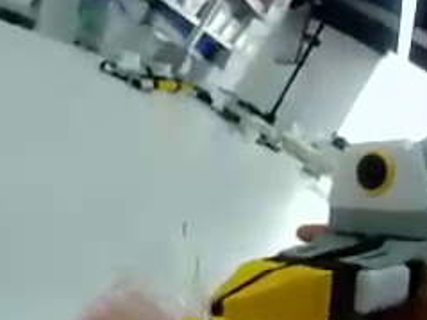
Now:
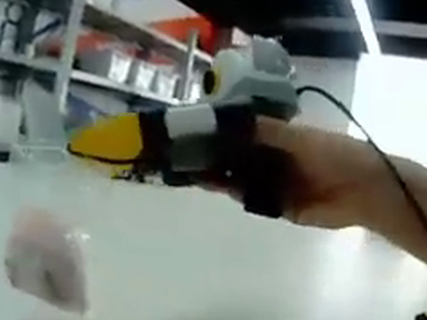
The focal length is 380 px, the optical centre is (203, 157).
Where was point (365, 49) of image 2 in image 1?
[395, 48]
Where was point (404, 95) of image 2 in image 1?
[412, 107]
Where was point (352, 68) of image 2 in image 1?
[374, 61]
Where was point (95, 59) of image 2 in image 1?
out of view
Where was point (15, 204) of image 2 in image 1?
[0, 68]
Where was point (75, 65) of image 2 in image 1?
out of view
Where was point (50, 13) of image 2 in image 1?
out of view
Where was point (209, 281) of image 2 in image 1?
[172, 222]
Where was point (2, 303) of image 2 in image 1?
out of view
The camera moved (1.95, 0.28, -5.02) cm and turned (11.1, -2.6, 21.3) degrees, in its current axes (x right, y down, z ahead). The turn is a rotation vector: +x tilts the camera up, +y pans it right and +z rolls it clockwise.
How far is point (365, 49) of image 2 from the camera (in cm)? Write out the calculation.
Match in image 1: (395, 48)
Lens distortion: too large to triangulate
Estimated depth: about 583.5 cm
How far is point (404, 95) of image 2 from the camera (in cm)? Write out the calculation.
Match in image 1: (412, 107)
Lens distortion: too large to triangulate
Estimated depth: about 552.7 cm
